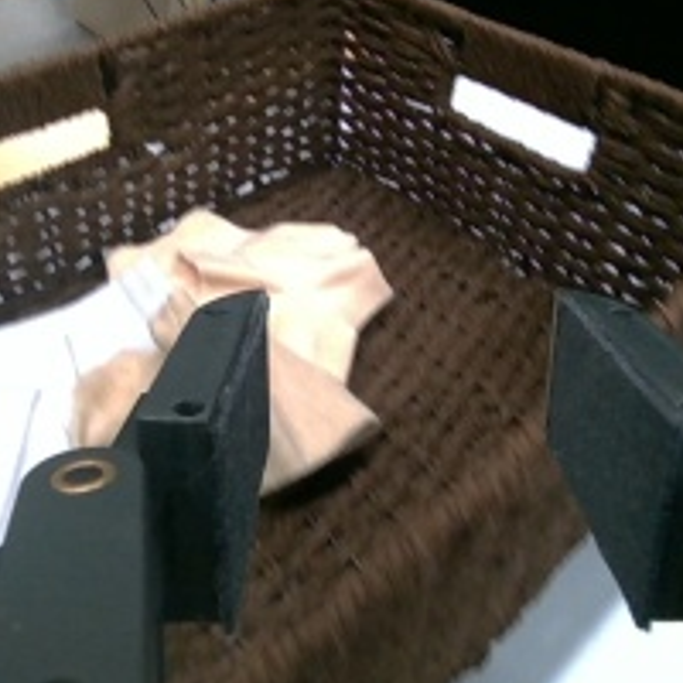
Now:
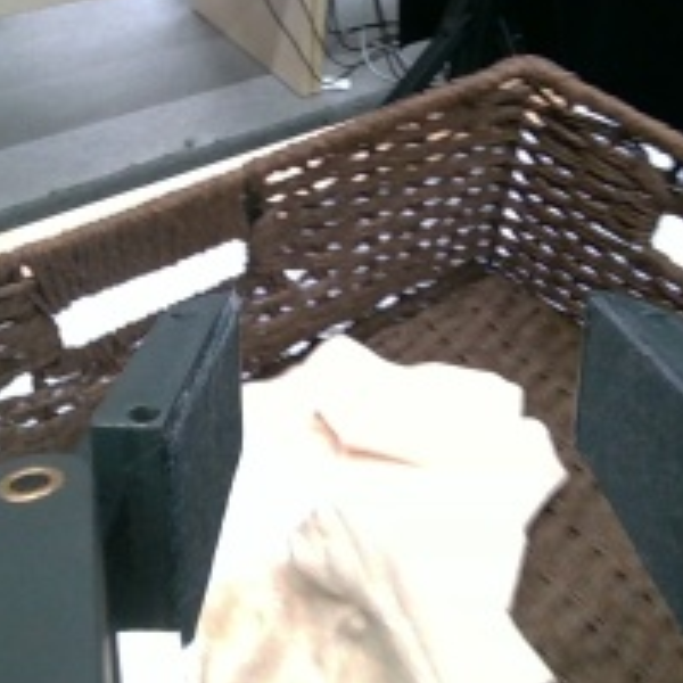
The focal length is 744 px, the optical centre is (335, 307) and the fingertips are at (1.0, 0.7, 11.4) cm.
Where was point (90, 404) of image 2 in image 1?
out of view
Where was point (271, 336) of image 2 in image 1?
[137, 203]
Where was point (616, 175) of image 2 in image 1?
[416, 52]
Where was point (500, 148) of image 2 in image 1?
[327, 46]
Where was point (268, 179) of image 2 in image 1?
[120, 55]
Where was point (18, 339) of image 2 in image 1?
out of view
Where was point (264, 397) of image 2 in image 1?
[138, 258]
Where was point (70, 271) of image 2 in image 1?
out of view
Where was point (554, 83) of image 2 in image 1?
out of view
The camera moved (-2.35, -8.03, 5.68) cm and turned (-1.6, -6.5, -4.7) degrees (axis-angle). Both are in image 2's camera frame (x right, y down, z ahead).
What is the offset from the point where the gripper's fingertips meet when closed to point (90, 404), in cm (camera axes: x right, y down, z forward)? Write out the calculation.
Same point in image 1: out of view, so can't triangulate
Depth ≈ 28.0 cm
Right of the camera = (x - centre x) * depth / focal length = (90 - 335) * 28.0 / 744 = -9.2 cm
Down from the camera = (y - centre y) * depth / focal length = (404 - 307) * 28.0 / 744 = 3.7 cm
Offset = (right, down, depth) - fingertips = (-9.2, 3.7, 28.0) - (1.0, 0.7, 11.4) = (-10.2, 3.0, 16.6) cm
Between the fingers? no
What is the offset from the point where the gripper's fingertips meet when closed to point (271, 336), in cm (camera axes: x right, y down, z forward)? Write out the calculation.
Same point in image 1: (137, 203)
Lens distortion: small
Corrected for the turn = (137, 203) rotated by (1.6, 6.5, 4.7) degrees = (234, 172)
Disparity in y = 172 - 336 = -164 px
Pixels from centre = 172 - 307 = -135 px
Depth = (focal length * move down - pixels from centre * move ahead) / disparity = (744 * (-8.03) - (-135) * 5.68) / (-164) = (-5974.32 - (-766.8)) / (-164) = -5207.52 / (-164) = 31.8 cm
Right of the camera = (x - centre x) * depth / focal length = (271 - 335) * 31.8 / 744 = -2.7 cm
Down from the camera = (y - centre y) * depth / focal length = (336 - 307) * 31.8 / 744 = 1.2 cm
Offset = (right, down, depth) - fingertips = (-2.7, 1.2, 31.8) - (1.0, 0.7, 11.4) = (-3.7, 0.5, 20.4) cm
Between the fingers? no
